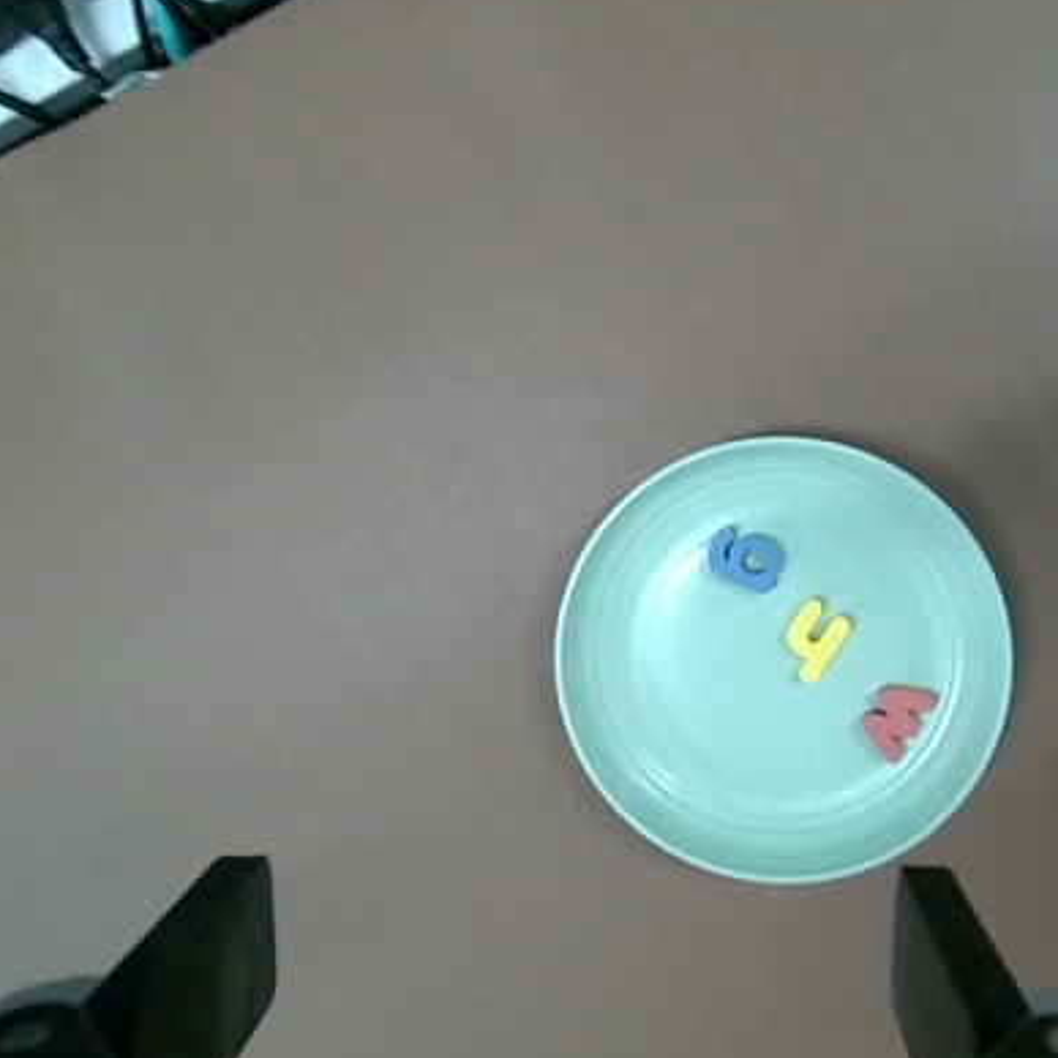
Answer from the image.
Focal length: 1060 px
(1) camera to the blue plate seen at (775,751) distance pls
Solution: 19 inches.
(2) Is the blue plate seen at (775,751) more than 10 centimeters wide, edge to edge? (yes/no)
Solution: Yes.
